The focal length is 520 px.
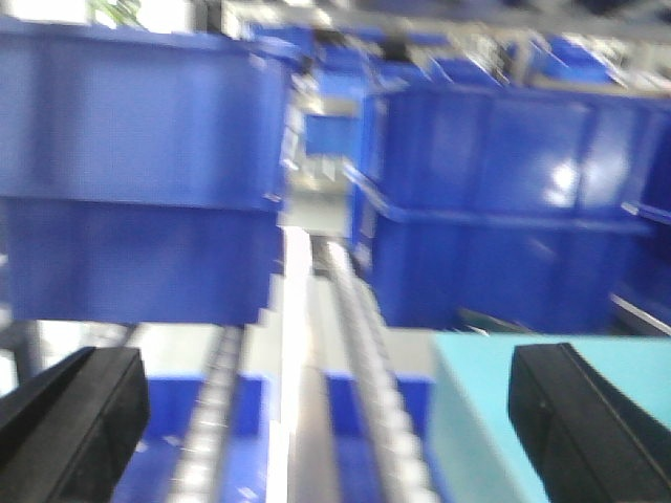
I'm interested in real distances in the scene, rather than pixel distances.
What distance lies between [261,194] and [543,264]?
1.247 feet

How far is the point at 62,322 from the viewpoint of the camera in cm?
63.0

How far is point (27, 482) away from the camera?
0.07 metres

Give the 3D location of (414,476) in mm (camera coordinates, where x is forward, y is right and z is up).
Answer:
(412, 72, -196)

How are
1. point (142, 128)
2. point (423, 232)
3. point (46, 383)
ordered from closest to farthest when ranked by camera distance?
point (46, 383)
point (142, 128)
point (423, 232)

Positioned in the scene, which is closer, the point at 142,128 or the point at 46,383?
the point at 46,383

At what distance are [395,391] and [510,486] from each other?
240 mm

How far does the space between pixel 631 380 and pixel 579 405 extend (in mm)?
391

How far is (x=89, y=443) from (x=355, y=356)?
0.54 metres

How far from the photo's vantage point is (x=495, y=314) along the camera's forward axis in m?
0.70

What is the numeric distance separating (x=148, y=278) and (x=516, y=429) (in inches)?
21.57

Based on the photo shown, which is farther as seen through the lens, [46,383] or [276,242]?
[276,242]

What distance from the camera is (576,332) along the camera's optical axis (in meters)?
0.72

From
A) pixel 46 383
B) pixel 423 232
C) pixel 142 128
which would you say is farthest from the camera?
pixel 423 232

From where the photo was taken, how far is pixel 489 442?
0.34 meters

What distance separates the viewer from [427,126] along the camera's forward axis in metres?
0.63

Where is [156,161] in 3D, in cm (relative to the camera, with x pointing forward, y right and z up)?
(55.9, -17.9, 7.2)

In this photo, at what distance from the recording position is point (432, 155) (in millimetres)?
638

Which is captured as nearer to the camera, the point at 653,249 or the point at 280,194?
the point at 280,194

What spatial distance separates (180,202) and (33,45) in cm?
20.4

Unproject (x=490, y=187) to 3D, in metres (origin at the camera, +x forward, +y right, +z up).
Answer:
(0.648, 0.208, 0.052)

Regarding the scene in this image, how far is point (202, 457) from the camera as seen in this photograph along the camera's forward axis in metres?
0.44

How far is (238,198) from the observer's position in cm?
58.0
